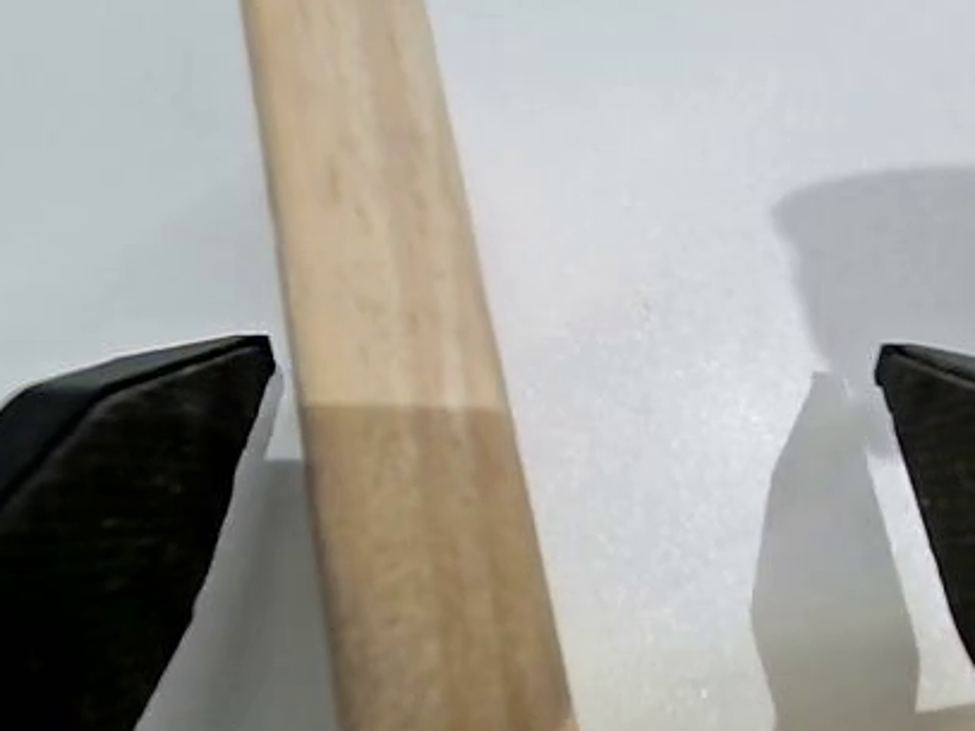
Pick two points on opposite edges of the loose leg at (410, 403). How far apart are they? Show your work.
Actual size ≈ 2.1 cm
Opposite edges: (302, 419), (504, 390)
Size in the image = √((504 − 302)² + (419 − 390)²) = 204 px
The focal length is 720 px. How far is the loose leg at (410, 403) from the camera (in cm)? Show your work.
Distance = focal length × actual size ÷ size in the image = 720 × 2.1 ÷ 204 = 7.4 cm
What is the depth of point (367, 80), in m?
0.082
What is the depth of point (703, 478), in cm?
10.2
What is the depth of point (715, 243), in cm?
11.1
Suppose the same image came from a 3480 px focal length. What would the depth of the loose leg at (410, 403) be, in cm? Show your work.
Distance = focal length × actual size ÷ size in the image = 3480 × 2.1 ÷ 204 = 35.8 cm
